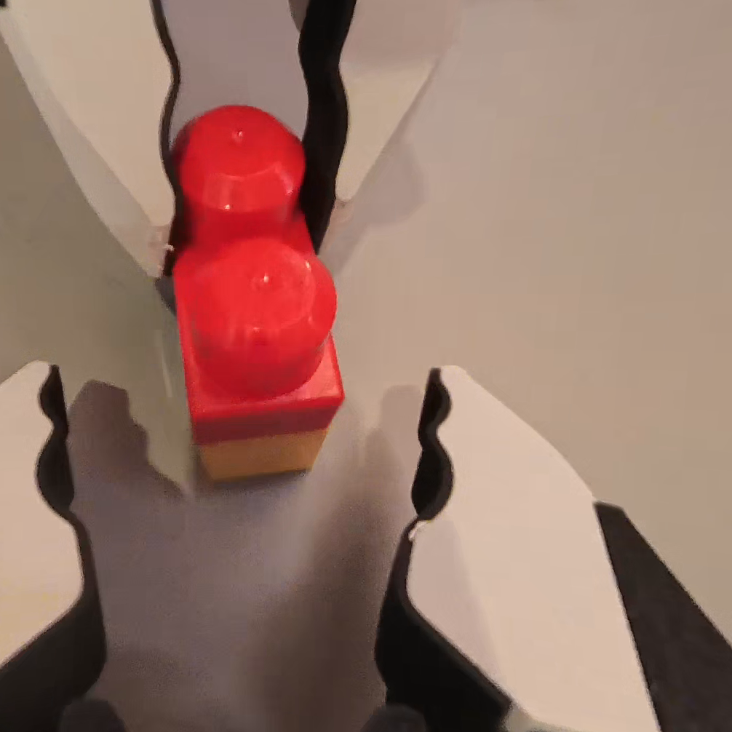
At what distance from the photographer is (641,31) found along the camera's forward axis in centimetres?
26.4

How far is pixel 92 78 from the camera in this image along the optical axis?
0.294 feet

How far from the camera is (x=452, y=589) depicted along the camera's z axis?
0.249 ft

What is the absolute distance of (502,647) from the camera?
7.0 cm

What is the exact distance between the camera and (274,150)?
115mm

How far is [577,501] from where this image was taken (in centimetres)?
9.5

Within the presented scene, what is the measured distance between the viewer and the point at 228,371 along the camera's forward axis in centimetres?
10.4

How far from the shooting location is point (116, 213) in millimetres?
108

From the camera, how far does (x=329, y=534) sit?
0.162m
